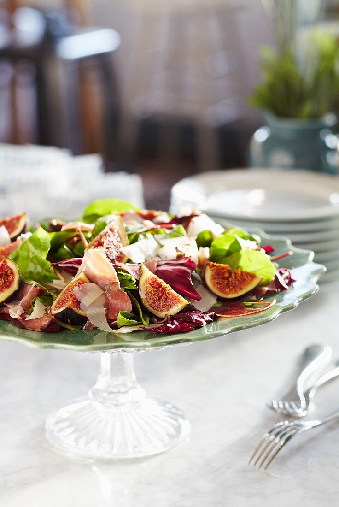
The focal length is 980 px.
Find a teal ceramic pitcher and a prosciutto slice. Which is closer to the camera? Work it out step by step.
Teal ceramic pitcher: at (296, 144), depth: about 124.8 cm
Prosciutto slice: at (106, 282), depth: about 72.0 cm
Depths: 72.0 < 124.8
Answer: prosciutto slice
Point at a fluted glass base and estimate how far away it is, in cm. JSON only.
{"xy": [116, 418], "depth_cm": 80.2}
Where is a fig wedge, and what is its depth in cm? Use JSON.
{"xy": [229, 280], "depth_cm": 73.3}
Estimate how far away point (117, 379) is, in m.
0.805
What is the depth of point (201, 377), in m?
0.882
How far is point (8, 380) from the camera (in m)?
0.871
